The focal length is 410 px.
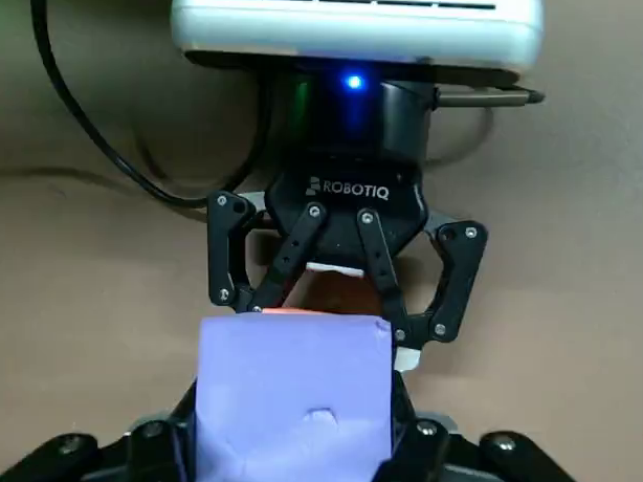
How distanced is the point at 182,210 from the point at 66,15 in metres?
0.18

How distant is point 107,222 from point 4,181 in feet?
0.29

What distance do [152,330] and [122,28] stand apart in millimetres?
222

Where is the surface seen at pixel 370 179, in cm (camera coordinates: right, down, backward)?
(2.1, -2.6, -17.5)

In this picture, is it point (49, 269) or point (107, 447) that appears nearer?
point (107, 447)

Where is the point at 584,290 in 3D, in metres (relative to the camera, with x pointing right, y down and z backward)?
(0.155, 0.029, -0.235)

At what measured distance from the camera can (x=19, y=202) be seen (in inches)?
11.37

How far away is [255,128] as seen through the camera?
27.5 cm

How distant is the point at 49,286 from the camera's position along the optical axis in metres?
0.28

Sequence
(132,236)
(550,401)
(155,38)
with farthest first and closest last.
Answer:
(155,38), (132,236), (550,401)

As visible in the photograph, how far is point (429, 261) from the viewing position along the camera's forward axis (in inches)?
9.77

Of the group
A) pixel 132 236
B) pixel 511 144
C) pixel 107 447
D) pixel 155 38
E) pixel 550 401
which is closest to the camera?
pixel 107 447

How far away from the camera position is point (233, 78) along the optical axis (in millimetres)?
283

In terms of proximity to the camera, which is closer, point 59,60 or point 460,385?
point 460,385

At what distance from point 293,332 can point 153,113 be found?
0.23 m

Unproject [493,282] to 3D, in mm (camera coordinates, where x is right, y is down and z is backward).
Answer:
(104, 25, -242)

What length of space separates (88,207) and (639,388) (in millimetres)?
361

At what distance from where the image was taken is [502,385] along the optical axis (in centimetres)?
23.3

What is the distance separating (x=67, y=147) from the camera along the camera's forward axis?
0.29 meters

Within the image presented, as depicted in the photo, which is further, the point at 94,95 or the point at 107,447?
the point at 94,95

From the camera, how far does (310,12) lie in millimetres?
117

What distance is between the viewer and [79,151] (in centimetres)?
28.9
